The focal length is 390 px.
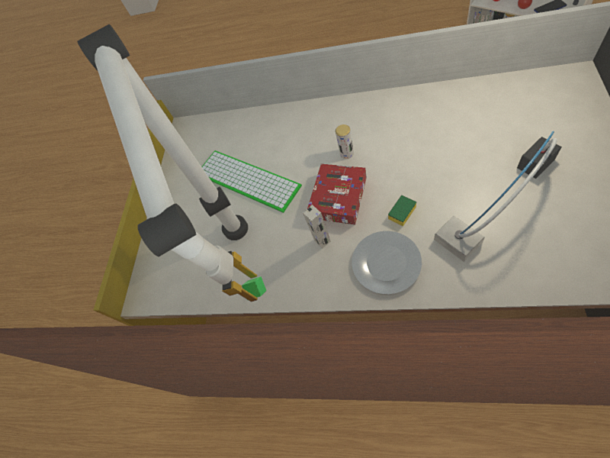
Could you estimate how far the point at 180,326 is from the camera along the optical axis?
716 mm

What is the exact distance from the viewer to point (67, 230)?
246.2 cm

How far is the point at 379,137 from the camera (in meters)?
1.484

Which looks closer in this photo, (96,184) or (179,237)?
(179,237)

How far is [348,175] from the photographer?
1.356 metres

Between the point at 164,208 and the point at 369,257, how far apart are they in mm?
731

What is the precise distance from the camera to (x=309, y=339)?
69.2cm

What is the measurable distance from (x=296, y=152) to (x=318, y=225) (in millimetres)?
458

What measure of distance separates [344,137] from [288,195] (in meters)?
0.286

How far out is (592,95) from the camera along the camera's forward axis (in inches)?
54.06

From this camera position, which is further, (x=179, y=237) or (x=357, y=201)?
(x=357, y=201)

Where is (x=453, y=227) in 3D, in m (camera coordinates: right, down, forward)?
(0.457, -0.006, 1.200)

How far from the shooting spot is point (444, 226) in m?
1.208

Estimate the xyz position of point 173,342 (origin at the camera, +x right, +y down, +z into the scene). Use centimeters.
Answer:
(-25.6, 22.1, 75.9)

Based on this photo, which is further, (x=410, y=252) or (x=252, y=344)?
(x=410, y=252)

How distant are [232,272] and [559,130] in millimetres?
1220

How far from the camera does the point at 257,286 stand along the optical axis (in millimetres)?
921
